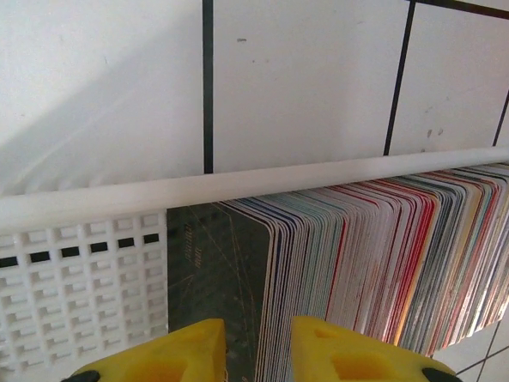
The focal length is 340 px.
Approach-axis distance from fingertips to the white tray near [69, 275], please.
3.1 cm
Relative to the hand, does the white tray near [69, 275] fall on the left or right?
Left
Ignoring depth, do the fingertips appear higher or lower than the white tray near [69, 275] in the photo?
Lower
